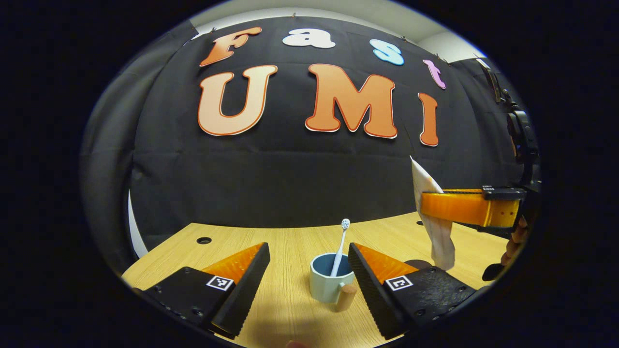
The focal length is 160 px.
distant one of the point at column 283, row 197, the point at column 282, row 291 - the point at column 283, row 197
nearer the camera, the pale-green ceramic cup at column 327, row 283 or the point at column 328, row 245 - the pale-green ceramic cup at column 327, row 283
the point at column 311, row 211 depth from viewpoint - 587 mm
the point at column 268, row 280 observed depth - 277 mm
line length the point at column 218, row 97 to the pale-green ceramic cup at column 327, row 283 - 712 mm
